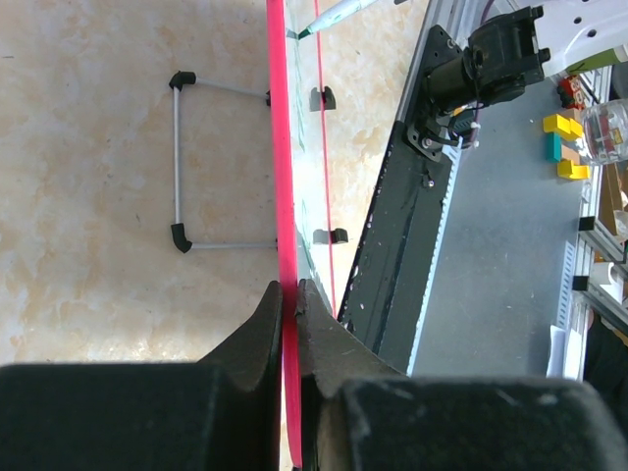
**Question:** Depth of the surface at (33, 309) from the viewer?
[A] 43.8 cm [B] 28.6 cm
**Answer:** [B]

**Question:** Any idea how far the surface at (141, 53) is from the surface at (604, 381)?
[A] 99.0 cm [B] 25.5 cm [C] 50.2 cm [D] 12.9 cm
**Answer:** [A]

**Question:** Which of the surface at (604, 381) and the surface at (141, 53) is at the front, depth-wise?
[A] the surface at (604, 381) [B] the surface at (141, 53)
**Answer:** [B]

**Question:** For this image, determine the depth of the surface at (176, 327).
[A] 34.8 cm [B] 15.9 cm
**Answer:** [A]

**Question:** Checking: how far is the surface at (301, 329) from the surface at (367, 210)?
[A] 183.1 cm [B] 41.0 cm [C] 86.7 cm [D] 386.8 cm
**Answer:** [B]

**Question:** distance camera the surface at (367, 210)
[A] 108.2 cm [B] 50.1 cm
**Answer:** [B]

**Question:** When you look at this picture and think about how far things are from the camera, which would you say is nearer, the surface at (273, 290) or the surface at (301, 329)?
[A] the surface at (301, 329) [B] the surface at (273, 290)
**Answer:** [A]

